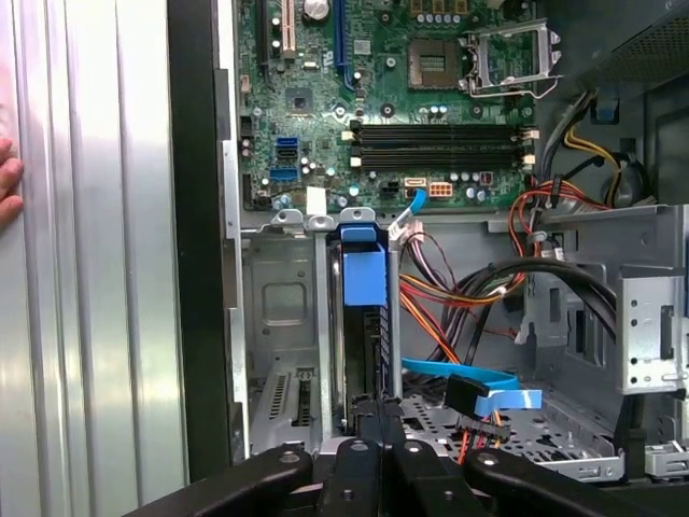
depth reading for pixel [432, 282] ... 335 millimetres.
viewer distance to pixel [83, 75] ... 343 millimetres.
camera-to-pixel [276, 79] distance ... 338 millimetres.
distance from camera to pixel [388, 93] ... 345 millimetres.
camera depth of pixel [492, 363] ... 378 millimetres.
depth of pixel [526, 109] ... 353 millimetres.
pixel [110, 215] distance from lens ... 350 millimetres.
